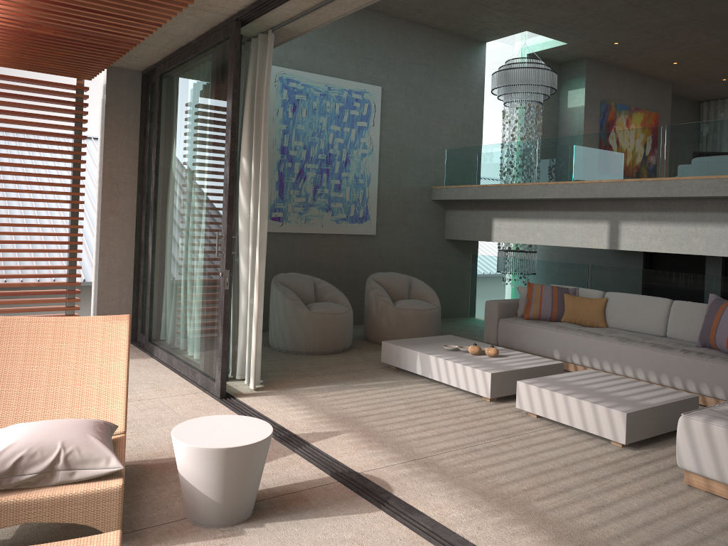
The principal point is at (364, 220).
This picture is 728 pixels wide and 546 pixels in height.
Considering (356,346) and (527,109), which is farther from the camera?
(527,109)

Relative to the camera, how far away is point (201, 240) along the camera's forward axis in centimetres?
528

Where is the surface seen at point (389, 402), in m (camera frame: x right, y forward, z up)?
(0.20, 4.88, -1.42)

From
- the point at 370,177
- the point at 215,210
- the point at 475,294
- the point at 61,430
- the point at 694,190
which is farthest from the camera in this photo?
the point at 475,294

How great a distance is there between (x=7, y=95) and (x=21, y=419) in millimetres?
4196

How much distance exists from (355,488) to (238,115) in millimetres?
3251

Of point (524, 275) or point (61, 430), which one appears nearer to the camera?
point (61, 430)

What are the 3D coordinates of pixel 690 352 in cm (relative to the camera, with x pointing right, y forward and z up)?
(274, 527, -111)

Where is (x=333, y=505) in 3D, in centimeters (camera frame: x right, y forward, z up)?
(-15, 312, -142)

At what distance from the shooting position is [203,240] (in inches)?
206

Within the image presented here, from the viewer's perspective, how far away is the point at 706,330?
5530 mm

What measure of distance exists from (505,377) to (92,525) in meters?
3.33

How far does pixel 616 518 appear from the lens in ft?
10.0

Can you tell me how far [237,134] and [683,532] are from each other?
4.14m

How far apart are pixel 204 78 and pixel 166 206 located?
140 centimetres

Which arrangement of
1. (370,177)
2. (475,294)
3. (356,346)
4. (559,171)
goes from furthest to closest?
(475,294) → (370,177) → (559,171) → (356,346)

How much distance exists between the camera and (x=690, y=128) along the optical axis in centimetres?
638

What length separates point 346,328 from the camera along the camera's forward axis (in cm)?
671

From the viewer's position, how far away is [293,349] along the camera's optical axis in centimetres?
652

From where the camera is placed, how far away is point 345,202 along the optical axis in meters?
8.38

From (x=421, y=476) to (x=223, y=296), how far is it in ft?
6.87

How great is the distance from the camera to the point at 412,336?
7.12m

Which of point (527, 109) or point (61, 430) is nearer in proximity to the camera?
point (61, 430)
